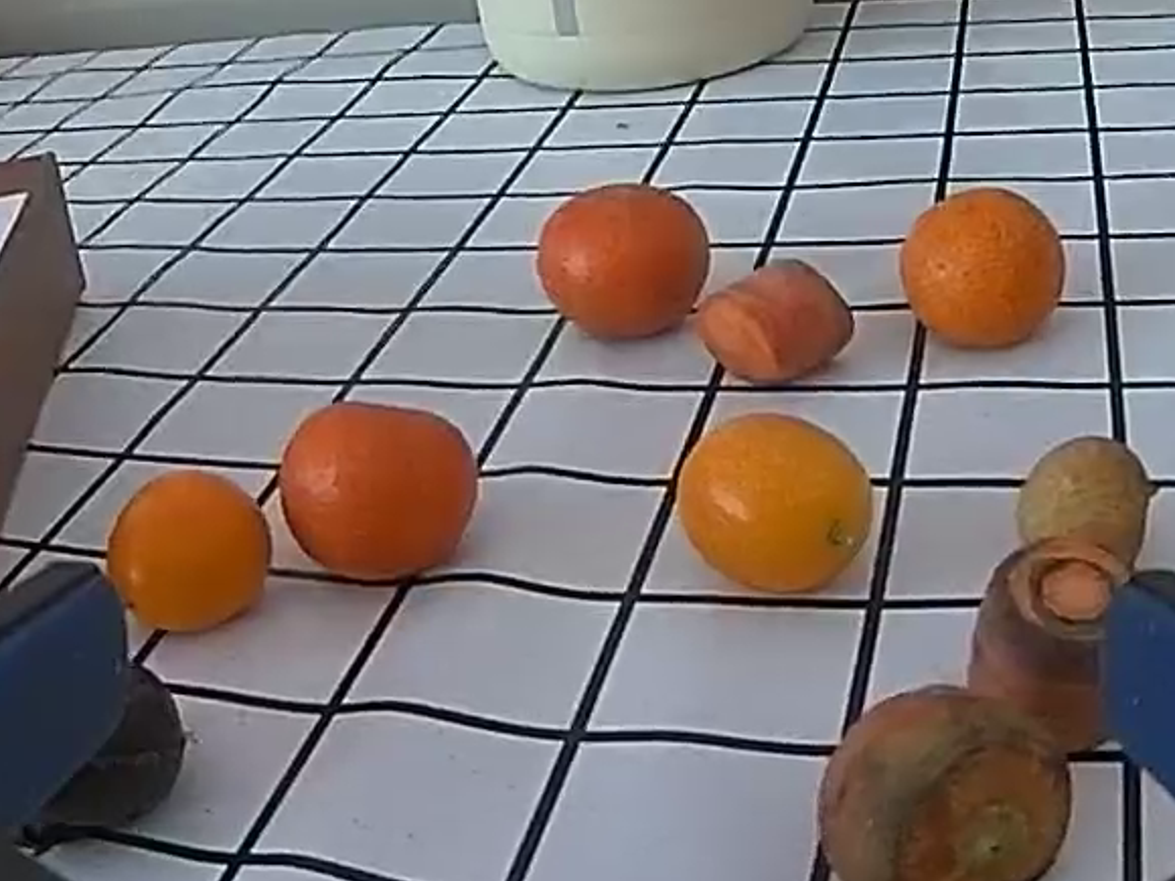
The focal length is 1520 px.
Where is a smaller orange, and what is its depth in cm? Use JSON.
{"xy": [189, 545], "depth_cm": 28.1}
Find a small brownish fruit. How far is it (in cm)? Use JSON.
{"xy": [943, 801], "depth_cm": 19.3}
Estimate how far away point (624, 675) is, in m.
0.263
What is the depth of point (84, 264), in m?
0.479
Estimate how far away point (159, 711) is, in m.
0.240
